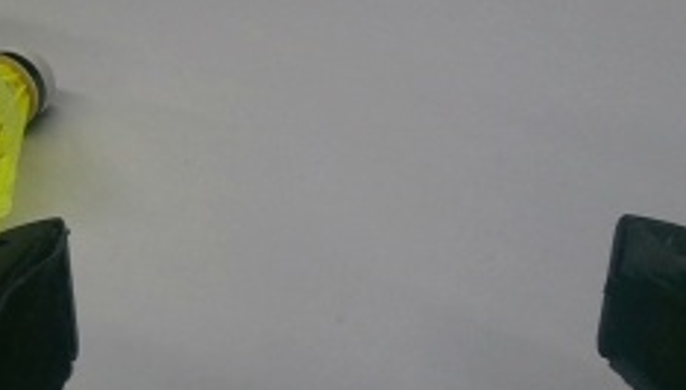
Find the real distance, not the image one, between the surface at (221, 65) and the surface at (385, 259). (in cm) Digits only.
12
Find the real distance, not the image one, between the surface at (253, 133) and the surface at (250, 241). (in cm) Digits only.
5
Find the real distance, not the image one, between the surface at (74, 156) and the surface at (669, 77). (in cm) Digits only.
22
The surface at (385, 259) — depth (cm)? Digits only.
18
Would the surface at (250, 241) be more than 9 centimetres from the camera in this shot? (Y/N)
Y.
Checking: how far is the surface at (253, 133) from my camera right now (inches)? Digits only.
9
